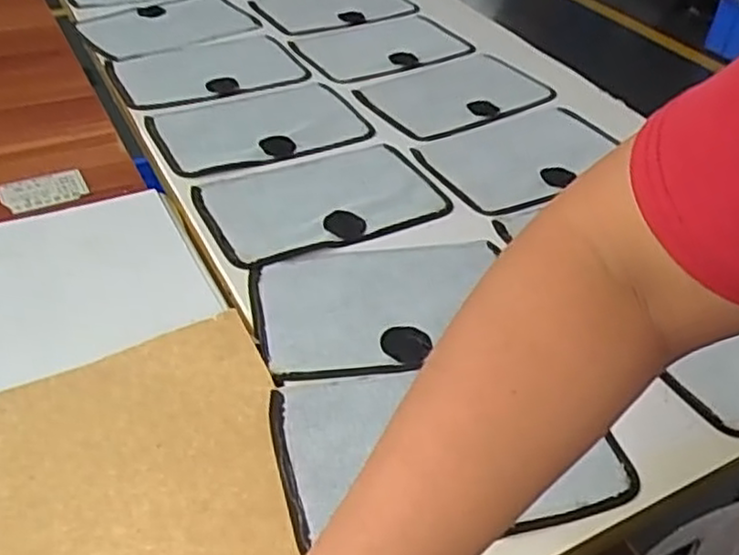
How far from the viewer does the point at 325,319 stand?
1.850ft

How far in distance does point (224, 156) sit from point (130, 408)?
0.312 m

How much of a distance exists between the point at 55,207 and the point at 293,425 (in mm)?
334

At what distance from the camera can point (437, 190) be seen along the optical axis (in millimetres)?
699

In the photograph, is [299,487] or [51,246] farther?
[51,246]

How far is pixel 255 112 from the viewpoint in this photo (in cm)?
79.2

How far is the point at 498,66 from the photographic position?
36.09 inches

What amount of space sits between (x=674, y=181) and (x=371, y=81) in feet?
2.173

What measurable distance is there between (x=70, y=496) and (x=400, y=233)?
1.119 feet

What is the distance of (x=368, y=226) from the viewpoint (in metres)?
0.656

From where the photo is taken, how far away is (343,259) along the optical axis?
2.041 feet

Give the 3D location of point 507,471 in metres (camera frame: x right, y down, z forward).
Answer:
(0.051, 0.072, 0.269)

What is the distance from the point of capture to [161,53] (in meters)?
0.887

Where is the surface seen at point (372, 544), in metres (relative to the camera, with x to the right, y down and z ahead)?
(0.001, 0.096, 0.262)

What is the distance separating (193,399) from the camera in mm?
503

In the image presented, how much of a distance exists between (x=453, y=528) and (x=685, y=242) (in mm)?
129

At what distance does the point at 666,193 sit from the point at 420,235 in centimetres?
41.8

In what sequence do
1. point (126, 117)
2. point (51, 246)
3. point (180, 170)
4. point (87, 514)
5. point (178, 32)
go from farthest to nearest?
point (178, 32), point (126, 117), point (180, 170), point (51, 246), point (87, 514)

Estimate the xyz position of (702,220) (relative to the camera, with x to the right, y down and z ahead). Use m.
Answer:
(0.105, -0.018, 0.227)

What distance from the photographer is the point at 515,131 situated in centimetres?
80.5

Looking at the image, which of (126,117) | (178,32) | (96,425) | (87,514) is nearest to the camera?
(87,514)

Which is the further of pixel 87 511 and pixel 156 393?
pixel 156 393

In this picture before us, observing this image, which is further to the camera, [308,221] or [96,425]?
[308,221]
